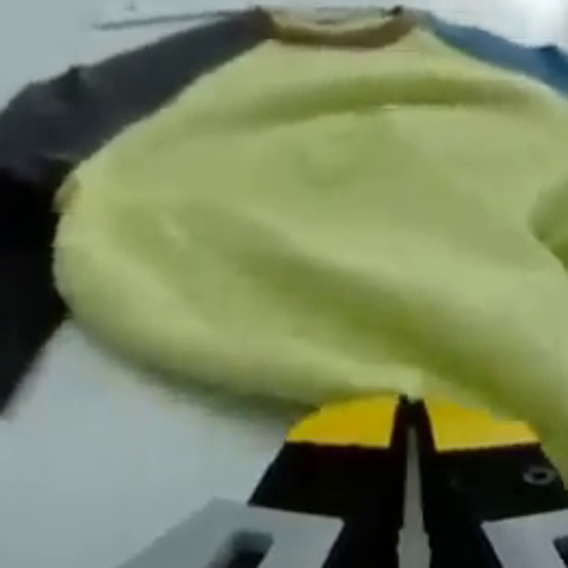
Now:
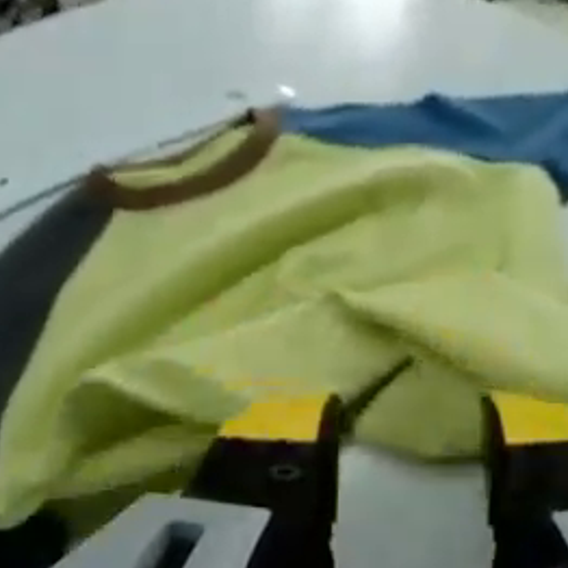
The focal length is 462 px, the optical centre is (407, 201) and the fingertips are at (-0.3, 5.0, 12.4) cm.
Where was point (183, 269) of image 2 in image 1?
[304, 89]
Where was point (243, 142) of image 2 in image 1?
[385, 23]
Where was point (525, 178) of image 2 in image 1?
out of view
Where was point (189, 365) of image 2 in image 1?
[276, 155]
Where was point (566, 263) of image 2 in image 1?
out of view
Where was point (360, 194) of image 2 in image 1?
[463, 87]
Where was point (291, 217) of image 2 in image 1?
[401, 83]
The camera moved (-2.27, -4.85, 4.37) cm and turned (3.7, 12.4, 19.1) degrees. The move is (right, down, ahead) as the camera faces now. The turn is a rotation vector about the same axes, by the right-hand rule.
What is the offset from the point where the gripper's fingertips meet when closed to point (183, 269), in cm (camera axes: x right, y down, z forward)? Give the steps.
In image 1: (304, 89)
Lens distortion: too large to triangulate
Depth ≈ 18.8 cm
Right of the camera ≈ -10.0 cm
Down from the camera ≈ 3.1 cm
From the fingertips = (right, down, depth) − fingertips = (-10.0, 3.1, 18.8) − (-0.3, 5.0, 12.4) = (-9.7, -1.9, 6.4) cm
Between the fingers? no
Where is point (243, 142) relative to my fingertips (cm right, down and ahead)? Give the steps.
In image 1: (385, 23)
Lens distortion: too large to triangulate
Depth ≈ 27.4 cm
Right of the camera ≈ -10.2 cm
Down from the camera ≈ -3.7 cm
From the fingertips = (right, down, depth) − fingertips = (-10.2, -3.7, 27.4) − (-0.3, 5.0, 12.4) = (-9.9, -8.7, 15.0) cm
Between the fingers? no
